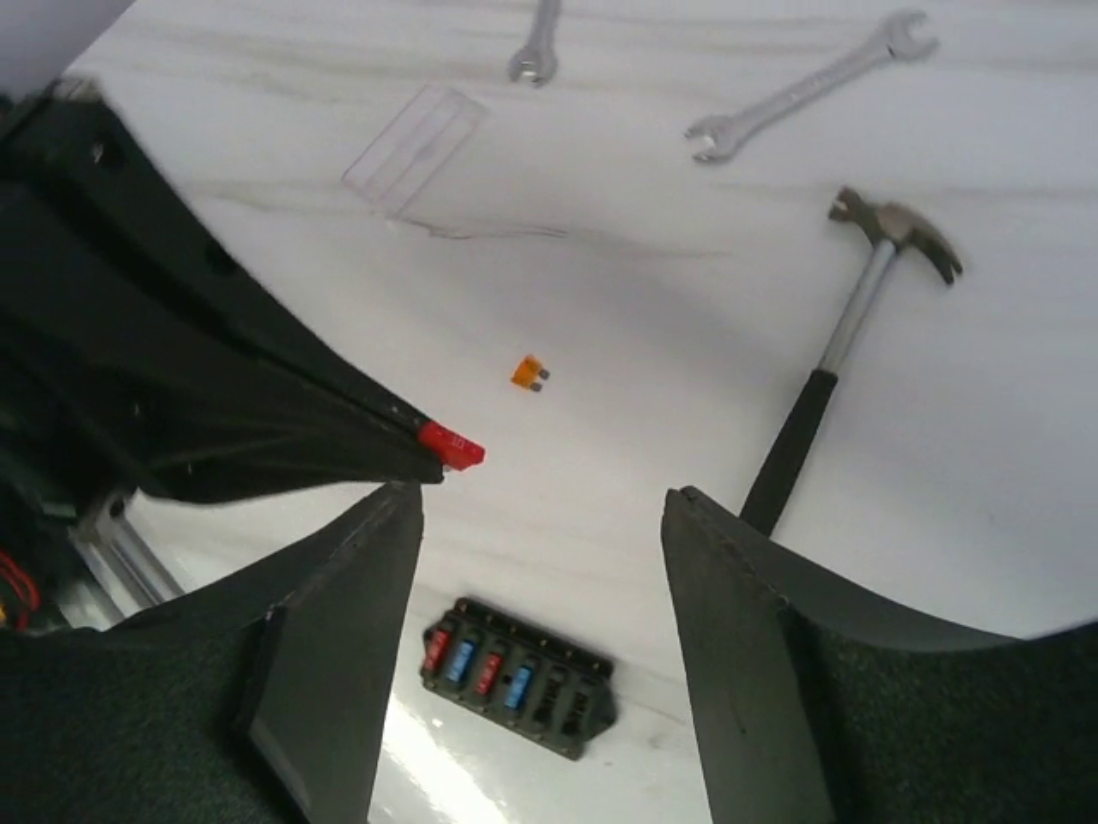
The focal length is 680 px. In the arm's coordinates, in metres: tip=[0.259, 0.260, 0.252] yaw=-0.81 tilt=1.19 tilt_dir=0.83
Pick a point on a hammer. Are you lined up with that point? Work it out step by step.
Hammer: at (851, 325)
Where the gripper would land if it went straight down: (624, 577)
Gap right in the picture ≈ 0.134 m
Gap up in the picture ≈ 0.133 m
Picture right, in the arm's axes = (cos(yaw), sin(yaw)) = (cos(-0.81), sin(-0.81)) = (0.689, -0.724)
Picture up, in the arm's axes = (-sin(yaw), cos(yaw)) = (0.724, 0.689)
Move = gap right · picture right + gap up · picture up = 0.134 · (0.689, -0.724) + 0.133 · (0.724, 0.689) = (0.189, -0.005) m
Target = tip + move = (0.259, 0.260) + (0.189, -0.005) = (0.448, 0.255) m
Distance to move = √(0.189² + (-0.005)²) = 0.189 m
Lined up (within 0.02 m)? 0.189 ≥ 0.02, so no
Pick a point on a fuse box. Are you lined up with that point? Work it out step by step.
Fuse box: at (515, 675)
Where the gripper would land if it went straight down: (624, 577)
Gap right in the picture ≈ -0.053 m
Gap up in the picture ≈ -0.050 m
Picture right, in the arm's axes = (cos(yaw), sin(yaw)) = (cos(-0.81), sin(-0.81)) = (0.689, -0.724)
Picture up, in the arm's axes = (-sin(yaw), cos(yaw)) = (0.724, 0.689)
Move = gap right · picture right + gap up · picture up = -0.053 · (0.689, -0.724) + (-0.050) · (0.724, 0.689) = (-0.073, 0.004) m
Target = tip + move = (0.259, 0.260) + (-0.073, 0.004) = (0.186, 0.264) m
Distance to move = √((-0.073)² + 0.004²) = 0.073 m
Lined up (within 0.02 m)? 0.073 ≥ 0.02, so no
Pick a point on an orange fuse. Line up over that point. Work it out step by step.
Orange fuse: at (532, 371)
Where the gripper would land if it went straight down: (624, 577)
Gap right in the picture ≈ -0.051 m
Gap up in the picture ≈ 0.123 m
Picture right, in the arm's axes = (cos(yaw), sin(yaw)) = (cos(-0.81), sin(-0.81)) = (0.689, -0.724)
Picture up, in the arm's axes = (-sin(yaw), cos(yaw)) = (0.724, 0.689)
Move = gap right · picture right + gap up · picture up = -0.051 · (0.689, -0.724) + 0.123 · (0.724, 0.689) = (0.054, 0.122) m
Target = tip + move = (0.259, 0.260) + (0.054, 0.122) = (0.313, 0.382) m
Distance to move = √(0.054² + 0.122²) = 0.133 m
Lined up to begin with (within 0.02 m)? 0.133 ≥ 0.02, so no
